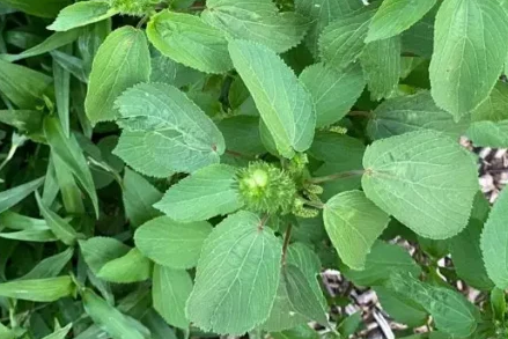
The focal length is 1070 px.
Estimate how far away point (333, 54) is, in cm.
49.2
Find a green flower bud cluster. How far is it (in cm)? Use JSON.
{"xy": [279, 189], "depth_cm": 48.3}
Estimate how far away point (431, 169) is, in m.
0.46
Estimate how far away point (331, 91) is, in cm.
50.1
